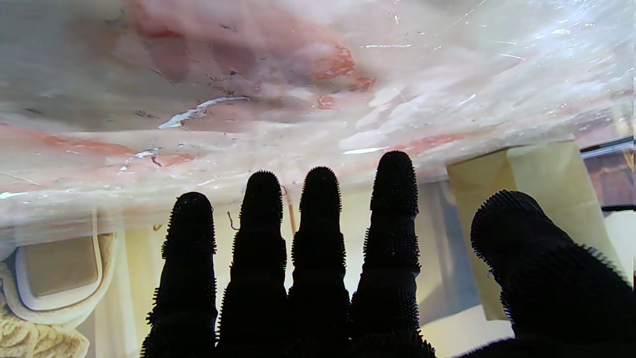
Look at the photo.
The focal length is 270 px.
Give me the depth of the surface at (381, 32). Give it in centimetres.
About 8.3 centimetres.
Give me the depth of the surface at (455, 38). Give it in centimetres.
About 9.5 centimetres.
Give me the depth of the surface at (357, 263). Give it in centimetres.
About 68.9 centimetres.
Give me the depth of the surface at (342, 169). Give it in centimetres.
About 29.7 centimetres.
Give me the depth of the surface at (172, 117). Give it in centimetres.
About 11.0 centimetres.
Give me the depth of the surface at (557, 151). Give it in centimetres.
About 44.3 centimetres.
